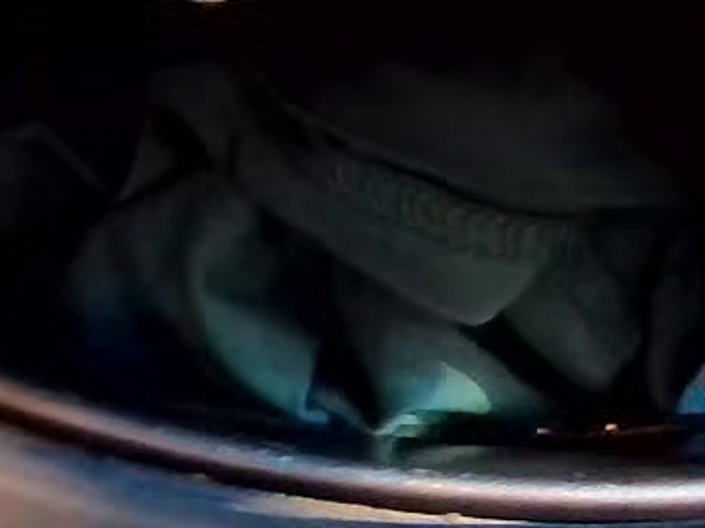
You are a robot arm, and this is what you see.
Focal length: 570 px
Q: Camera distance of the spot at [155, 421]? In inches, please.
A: 2.5
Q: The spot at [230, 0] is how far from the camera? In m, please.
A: 0.077
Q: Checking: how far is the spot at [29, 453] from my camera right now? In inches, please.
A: 2.4
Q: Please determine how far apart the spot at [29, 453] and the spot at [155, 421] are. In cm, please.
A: 1.0
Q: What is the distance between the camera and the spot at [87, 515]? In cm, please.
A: 6.0
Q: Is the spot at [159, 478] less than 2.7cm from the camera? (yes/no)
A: no
